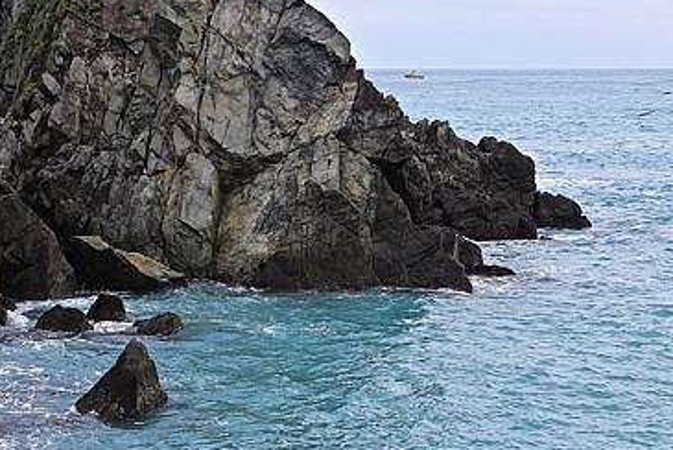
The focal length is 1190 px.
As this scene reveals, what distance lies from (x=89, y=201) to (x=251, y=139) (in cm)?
722

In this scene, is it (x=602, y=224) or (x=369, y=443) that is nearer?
(x=369, y=443)

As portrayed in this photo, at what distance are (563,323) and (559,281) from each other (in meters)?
7.79

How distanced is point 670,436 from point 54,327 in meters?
19.5

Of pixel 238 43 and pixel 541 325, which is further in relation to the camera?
pixel 238 43

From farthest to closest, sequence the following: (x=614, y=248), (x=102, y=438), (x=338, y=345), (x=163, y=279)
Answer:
(x=614, y=248) → (x=163, y=279) → (x=338, y=345) → (x=102, y=438)

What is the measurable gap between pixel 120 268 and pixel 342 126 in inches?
444

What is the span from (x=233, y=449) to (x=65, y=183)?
24.0 m

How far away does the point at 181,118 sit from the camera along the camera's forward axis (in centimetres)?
4930

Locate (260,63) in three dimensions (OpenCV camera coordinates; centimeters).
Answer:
(-321, -687, 5025)

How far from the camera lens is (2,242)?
143 ft

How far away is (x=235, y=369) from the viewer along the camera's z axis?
116 ft

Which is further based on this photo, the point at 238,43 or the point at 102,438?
the point at 238,43

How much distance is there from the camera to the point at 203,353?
3691 centimetres

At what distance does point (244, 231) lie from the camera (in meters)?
48.1

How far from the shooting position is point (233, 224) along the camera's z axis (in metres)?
48.5

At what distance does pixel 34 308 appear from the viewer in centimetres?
4198

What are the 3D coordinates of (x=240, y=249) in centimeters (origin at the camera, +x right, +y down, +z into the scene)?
(-387, 101, 4793)

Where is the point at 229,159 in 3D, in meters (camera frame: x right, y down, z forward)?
(-4.42, -2.70, 48.86)

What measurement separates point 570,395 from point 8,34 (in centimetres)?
4258

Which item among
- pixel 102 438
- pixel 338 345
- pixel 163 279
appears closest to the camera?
pixel 102 438

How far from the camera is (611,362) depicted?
37.1m

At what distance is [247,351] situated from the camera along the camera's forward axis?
37475mm
